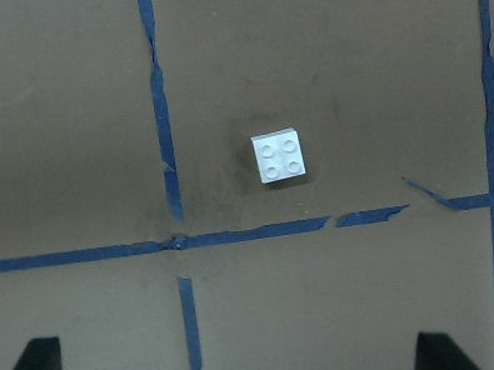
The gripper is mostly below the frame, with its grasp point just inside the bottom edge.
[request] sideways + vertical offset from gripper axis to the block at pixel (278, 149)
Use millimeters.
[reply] 48 millimeters to the right, 28 millimeters up
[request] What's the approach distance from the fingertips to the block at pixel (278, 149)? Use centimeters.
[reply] 25.5 centimeters
